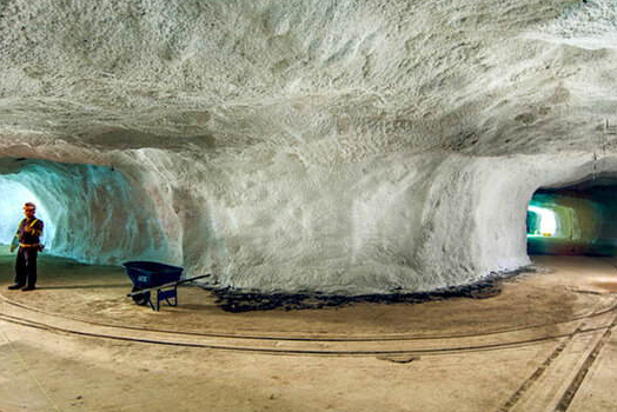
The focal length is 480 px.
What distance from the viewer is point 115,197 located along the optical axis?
1250 cm

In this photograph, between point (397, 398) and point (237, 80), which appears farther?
point (237, 80)

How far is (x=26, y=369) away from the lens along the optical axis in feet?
14.1

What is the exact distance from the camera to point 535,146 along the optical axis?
28.1 feet

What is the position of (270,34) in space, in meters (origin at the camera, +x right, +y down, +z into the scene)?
(-0.30, -1.34, 3.83)

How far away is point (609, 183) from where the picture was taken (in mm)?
17214

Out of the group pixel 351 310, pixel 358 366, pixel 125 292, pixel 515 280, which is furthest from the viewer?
pixel 515 280

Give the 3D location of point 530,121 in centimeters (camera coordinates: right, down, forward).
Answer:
(320, -121, 696)

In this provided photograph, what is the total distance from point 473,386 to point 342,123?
4.15m

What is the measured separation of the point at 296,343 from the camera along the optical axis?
5.15 metres

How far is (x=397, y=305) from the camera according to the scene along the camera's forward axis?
7.11 metres

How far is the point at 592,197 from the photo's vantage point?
20.0 m

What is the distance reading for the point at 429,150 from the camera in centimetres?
813

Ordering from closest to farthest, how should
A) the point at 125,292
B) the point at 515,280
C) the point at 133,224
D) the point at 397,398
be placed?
the point at 397,398 → the point at 125,292 → the point at 515,280 → the point at 133,224

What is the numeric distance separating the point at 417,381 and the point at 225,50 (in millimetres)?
3184

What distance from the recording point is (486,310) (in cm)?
688

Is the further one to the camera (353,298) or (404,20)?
(353,298)

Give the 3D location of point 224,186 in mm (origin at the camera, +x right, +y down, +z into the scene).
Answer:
(-1575, -356, 9030)

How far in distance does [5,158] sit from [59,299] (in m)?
6.71

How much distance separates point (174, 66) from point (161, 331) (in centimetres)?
312

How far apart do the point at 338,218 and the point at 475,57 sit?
14.2ft

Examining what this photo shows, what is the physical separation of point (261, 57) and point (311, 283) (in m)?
4.85

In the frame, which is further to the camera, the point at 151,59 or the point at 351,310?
the point at 351,310
